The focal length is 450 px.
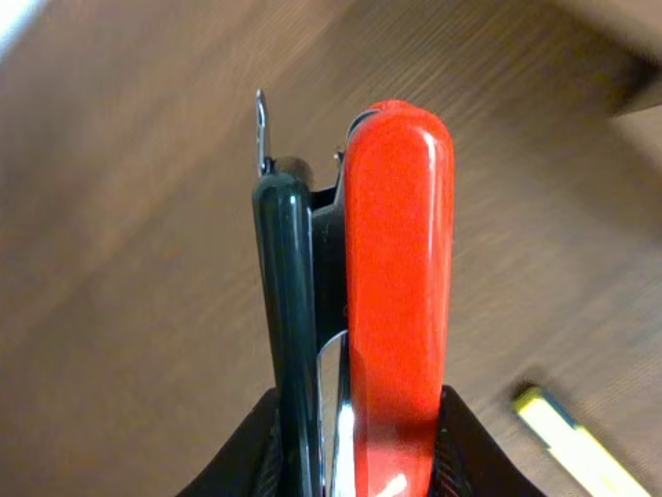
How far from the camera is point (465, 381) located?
291mm

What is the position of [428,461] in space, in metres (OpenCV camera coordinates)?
(0.017, 0.038, 0.079)

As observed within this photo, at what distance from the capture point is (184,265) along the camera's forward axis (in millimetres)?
317

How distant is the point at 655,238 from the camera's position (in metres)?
0.25

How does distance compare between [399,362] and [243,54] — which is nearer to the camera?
[399,362]

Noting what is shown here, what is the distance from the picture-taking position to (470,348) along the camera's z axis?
0.29 metres

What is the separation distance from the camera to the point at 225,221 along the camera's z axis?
306 millimetres

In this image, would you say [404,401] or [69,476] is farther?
[69,476]

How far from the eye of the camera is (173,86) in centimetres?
29.8

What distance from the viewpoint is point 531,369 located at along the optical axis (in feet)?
0.92

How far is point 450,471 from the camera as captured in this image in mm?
71

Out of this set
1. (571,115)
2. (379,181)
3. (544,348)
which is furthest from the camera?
(544,348)

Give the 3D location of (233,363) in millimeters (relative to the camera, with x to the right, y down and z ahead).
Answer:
(-68, 82, 322)

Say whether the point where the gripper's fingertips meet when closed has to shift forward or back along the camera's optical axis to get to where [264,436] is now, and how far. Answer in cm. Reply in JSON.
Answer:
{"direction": "back", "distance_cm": 2.3}

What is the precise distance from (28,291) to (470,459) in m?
0.37

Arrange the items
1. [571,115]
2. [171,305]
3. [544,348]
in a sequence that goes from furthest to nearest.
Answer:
[171,305] → [544,348] → [571,115]

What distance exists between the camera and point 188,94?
297 mm

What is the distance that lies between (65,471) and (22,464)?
0.04 m

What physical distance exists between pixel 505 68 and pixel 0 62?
13.16 inches

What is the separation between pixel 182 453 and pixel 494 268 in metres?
0.27

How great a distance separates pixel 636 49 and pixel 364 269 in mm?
269

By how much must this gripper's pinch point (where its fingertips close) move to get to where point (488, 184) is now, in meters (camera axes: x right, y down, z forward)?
(0.091, -0.073, 0.173)

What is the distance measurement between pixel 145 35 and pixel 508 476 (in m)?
0.33

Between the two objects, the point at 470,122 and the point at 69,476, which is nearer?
the point at 470,122

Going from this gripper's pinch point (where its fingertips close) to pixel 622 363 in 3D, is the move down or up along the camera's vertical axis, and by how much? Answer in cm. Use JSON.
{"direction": "down", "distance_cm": 3.9}

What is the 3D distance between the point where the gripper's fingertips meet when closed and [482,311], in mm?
208

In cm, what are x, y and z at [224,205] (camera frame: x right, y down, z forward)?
(-7.1, -2.9, 30.4)
